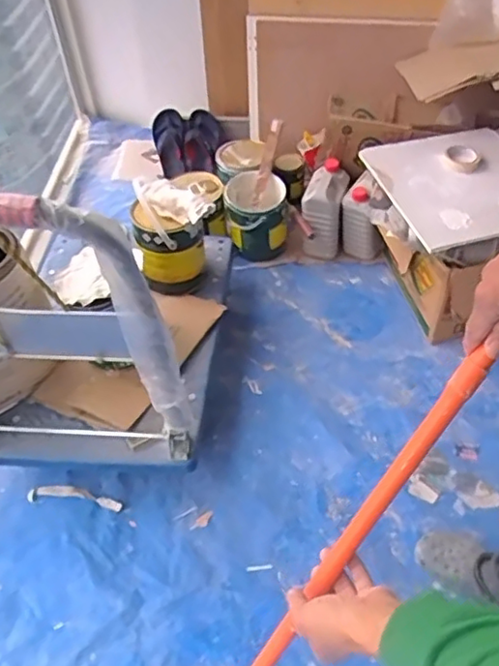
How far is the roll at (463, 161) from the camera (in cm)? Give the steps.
Opposite edges: (446, 157), (481, 157)
Physical size ≈ 8.7 cm
Apparent size = 481 − 446 = 35 px
Focal length ≈ 620 px
Distance from the camera = focal length × physical size ÷ apparent size = 620 × 8.7 ÷ 35 = 154.1 cm
